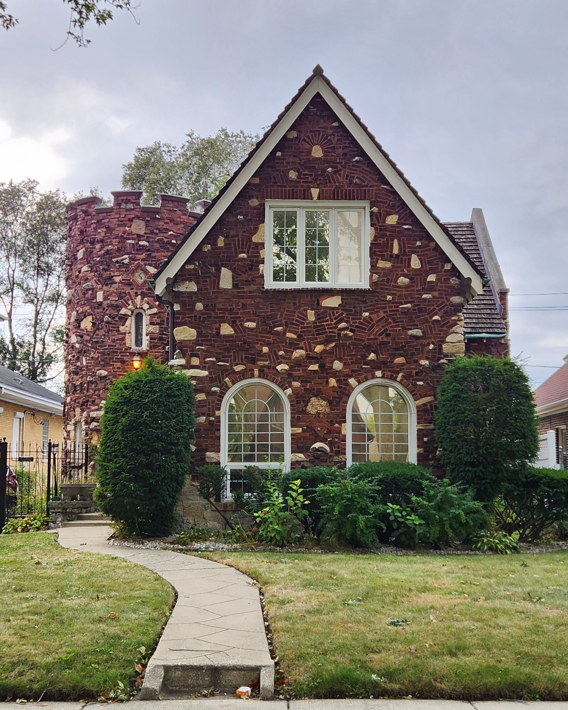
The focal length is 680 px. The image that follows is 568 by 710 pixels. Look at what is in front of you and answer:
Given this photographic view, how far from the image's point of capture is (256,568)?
834cm

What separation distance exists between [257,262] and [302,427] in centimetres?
320

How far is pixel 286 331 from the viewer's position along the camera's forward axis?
12.6 metres

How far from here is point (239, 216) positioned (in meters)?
12.8

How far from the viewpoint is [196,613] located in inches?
246

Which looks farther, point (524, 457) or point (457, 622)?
point (524, 457)

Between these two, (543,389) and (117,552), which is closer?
(117,552)

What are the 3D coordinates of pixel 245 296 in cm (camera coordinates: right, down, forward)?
(-73, -108, 1264)

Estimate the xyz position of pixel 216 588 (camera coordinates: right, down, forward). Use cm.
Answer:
(-73, 251, 727)

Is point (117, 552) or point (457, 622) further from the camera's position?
point (117, 552)

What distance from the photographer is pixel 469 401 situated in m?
11.5

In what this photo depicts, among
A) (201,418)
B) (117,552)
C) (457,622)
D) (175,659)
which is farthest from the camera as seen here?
(201,418)

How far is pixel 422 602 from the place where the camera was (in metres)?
6.60

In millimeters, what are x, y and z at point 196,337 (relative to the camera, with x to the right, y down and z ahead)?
(-1613, -330, 12484)

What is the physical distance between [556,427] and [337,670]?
2247cm

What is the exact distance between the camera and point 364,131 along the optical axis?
42.4 ft

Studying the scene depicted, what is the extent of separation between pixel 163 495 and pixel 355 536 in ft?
10.2

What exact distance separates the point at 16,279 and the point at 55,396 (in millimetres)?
8152

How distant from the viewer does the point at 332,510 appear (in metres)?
10.2

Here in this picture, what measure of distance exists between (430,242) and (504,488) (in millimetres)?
4724

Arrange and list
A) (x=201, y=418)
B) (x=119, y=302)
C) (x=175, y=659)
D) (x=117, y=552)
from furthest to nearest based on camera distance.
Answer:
(x=119, y=302) > (x=201, y=418) > (x=117, y=552) > (x=175, y=659)

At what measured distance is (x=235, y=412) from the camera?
12.4 m

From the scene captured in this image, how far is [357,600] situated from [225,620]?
1.43 meters
